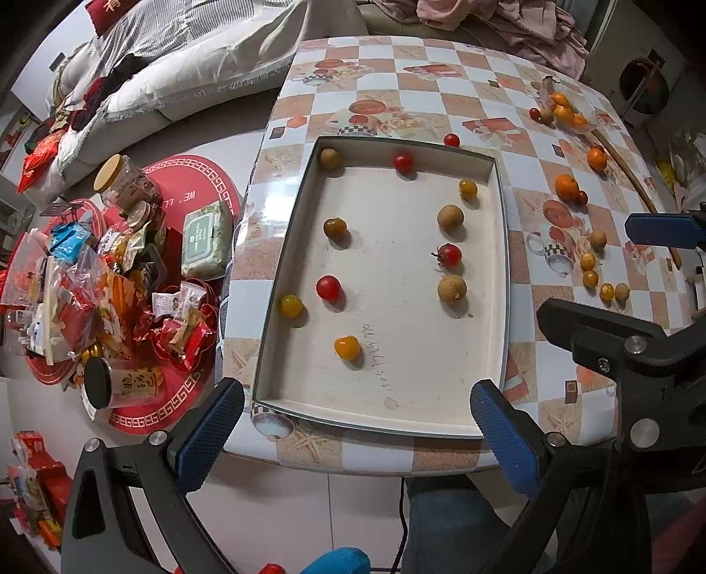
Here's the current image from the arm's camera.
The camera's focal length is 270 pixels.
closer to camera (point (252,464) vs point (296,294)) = point (296,294)
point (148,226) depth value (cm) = 43
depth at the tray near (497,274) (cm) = 24
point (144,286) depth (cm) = 43
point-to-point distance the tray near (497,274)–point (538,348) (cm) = 9
